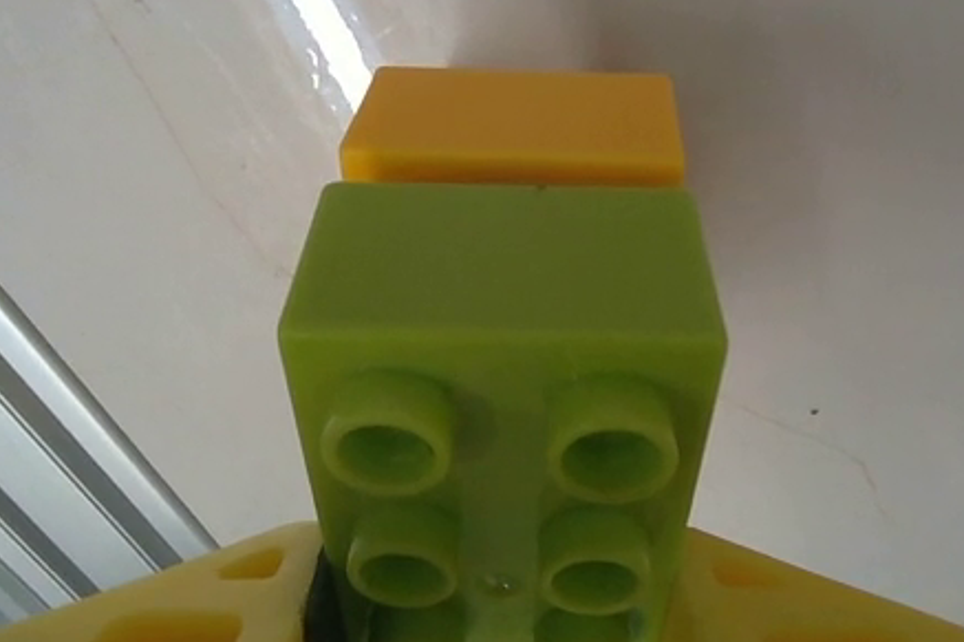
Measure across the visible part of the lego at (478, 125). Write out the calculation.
Real size ≈ 3.2 cm
Edge pixels: (354, 123), (678, 130)
Size in pixels = √((678 − 354)² + (130 − 123)²) = 324 px
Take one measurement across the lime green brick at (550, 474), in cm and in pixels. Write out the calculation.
Real size ≈ 3.1 cm
Edge pixels: (310, 468), (696, 478)
Size in pixels = √((696 − 310)² + (478 − 468)²) = 386 px
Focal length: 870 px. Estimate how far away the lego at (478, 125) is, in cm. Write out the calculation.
Distance from the camera = focal length × real size ÷ size in pixels = 870 × 3.2 ÷ 324 = 8.6 cm
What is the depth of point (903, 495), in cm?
17.5
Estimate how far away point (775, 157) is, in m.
0.140
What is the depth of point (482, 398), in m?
0.066
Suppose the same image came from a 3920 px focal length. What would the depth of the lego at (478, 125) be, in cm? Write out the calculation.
Distance from the camera = focal length × real size ÷ size in pixels = 3920 × 3.2 ÷ 324 = 38.7 cm
